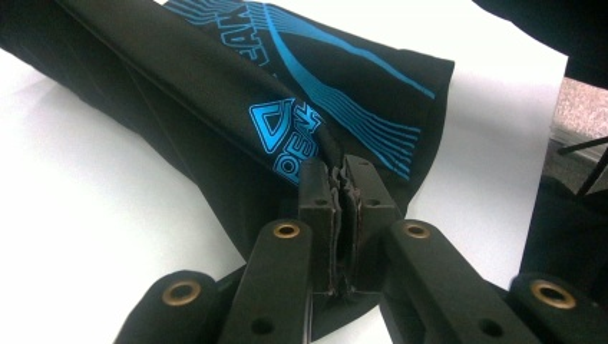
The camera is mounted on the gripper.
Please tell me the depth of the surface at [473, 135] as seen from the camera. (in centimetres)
approx. 27.2 cm
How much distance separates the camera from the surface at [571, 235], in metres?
approx. 0.253 m
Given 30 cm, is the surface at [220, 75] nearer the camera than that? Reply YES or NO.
YES
